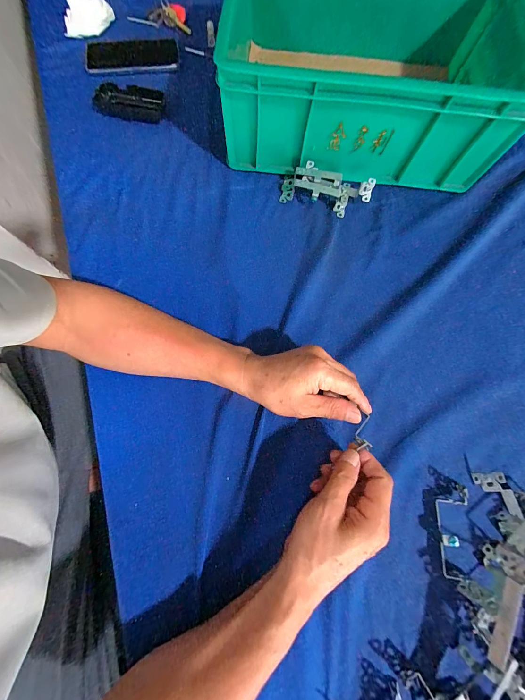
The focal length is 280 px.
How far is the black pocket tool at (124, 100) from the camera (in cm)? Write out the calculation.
Edges: (92, 98), (165, 107)
True size parallel to the image plane ~ 12.4 cm
Size in the image = sqrt((165 - 92)**2 + (107 - 98)**2) = 74 px
Depth = focal length * true size / size in the image = 280 * 12.4 / 74 = 46.9 cm
